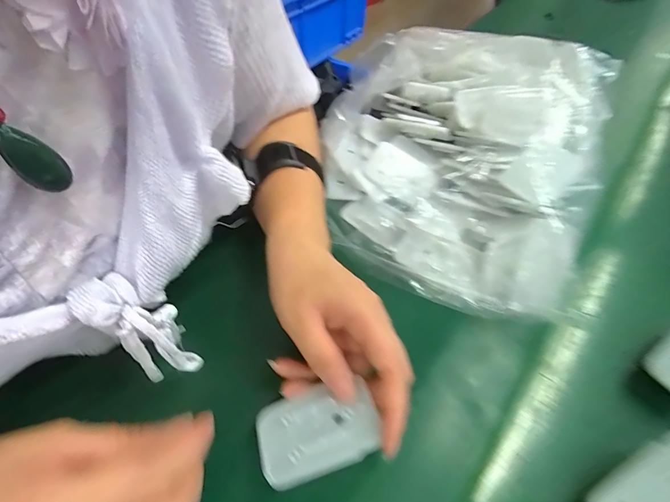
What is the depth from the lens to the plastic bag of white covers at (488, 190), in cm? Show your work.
Edges: (324, 169), (597, 169)
True size parallel to the image plane ≈ 25.9 cm
Apparent size = 597 - 324 = 273 px
Focal length ≈ 340 px
Distance from the camera = focal length * true size / apparent size = 340 * 25.9 / 273 = 32.3 cm
